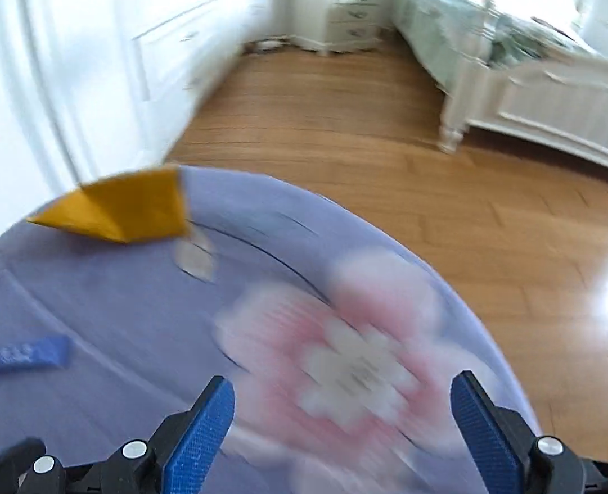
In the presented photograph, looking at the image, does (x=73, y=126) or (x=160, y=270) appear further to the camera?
(x=73, y=126)

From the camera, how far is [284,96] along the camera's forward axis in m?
1.688

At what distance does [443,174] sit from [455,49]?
52.7cm

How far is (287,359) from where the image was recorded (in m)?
0.193

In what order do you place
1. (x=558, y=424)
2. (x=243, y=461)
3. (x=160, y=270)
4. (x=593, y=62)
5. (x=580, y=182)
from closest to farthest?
1. (x=243, y=461)
2. (x=160, y=270)
3. (x=558, y=424)
4. (x=593, y=62)
5. (x=580, y=182)

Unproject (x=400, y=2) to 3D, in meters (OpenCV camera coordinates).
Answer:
(0.709, -2.047, 2.240)

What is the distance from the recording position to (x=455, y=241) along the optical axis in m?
1.004

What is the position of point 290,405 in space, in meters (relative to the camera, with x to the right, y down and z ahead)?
(-0.009, 0.086, 0.175)

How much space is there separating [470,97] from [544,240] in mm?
615

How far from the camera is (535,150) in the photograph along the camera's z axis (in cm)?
147.6

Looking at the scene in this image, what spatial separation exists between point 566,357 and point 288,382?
3.102 feet

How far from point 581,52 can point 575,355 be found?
1.204 metres

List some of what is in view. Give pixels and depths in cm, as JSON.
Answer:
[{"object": "big pink flower", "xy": [351, 366], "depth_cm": 18.7}]

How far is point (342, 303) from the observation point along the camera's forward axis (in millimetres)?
213

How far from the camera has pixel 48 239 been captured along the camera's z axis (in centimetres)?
25.6

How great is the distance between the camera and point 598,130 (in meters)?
1.125

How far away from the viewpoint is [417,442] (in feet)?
0.506

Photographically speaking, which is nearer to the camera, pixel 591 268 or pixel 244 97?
pixel 591 268
